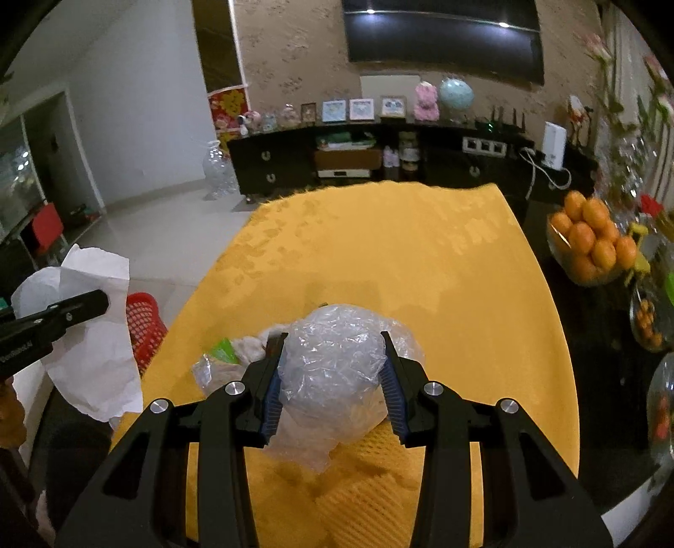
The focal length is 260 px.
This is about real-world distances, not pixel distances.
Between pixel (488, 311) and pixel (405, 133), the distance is 127.6 cm.
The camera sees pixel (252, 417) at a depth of 6.6 cm.
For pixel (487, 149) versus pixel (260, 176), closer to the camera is pixel (487, 149).
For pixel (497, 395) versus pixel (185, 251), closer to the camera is pixel (497, 395).
